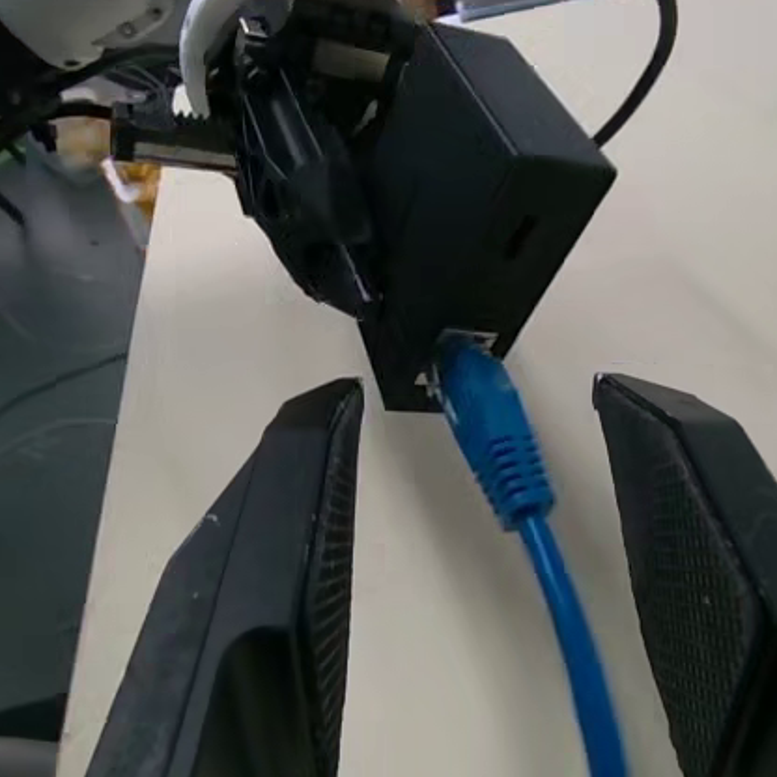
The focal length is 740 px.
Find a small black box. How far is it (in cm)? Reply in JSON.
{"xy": [486, 180], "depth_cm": 10.4}
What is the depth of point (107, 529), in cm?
27.1
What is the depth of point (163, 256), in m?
0.40
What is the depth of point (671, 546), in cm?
7.3
